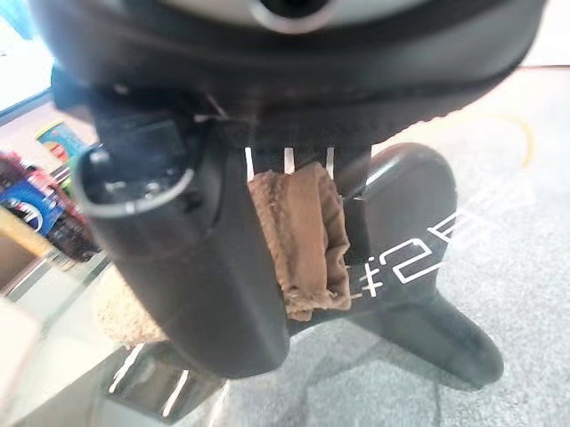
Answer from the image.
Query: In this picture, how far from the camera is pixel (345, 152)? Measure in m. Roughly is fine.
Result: 0.09
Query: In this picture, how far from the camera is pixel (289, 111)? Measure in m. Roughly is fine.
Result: 0.05
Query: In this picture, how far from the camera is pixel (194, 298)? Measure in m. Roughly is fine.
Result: 0.06
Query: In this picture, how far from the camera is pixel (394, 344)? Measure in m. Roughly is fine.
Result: 0.41
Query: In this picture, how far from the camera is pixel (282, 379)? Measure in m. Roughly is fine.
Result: 0.47
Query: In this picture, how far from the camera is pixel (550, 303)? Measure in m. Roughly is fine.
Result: 0.36
